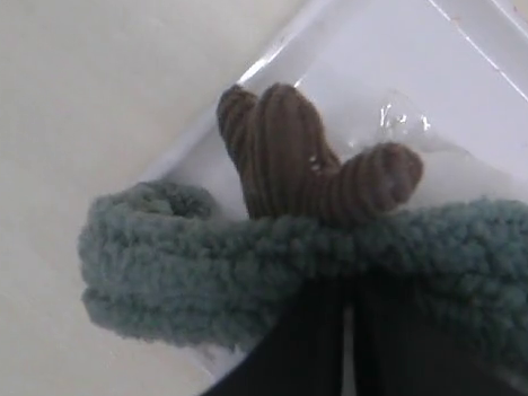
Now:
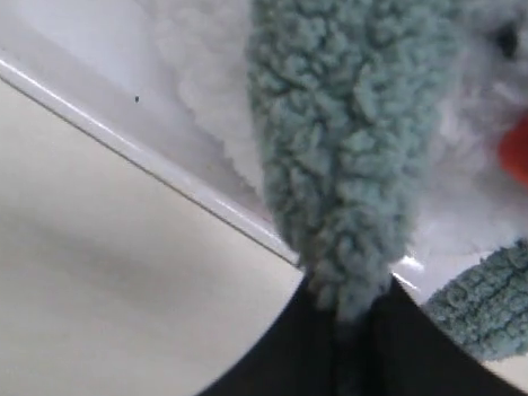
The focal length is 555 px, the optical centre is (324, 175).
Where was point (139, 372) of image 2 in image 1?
out of view
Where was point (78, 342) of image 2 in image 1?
out of view
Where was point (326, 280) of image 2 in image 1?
on the gripper
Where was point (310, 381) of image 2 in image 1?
on the gripper
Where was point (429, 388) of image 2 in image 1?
on the gripper
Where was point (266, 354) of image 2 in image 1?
on the gripper
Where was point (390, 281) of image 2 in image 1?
on the gripper
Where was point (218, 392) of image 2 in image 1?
on the gripper
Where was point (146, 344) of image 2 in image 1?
out of view
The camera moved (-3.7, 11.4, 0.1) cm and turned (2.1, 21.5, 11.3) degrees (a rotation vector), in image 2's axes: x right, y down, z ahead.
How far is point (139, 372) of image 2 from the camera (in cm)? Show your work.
Same point in image 1: out of view, so can't triangulate
Depth ~ 21.0 cm
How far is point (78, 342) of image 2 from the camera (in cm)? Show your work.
Same point in image 1: out of view, so can't triangulate
Depth ~ 20.2 cm
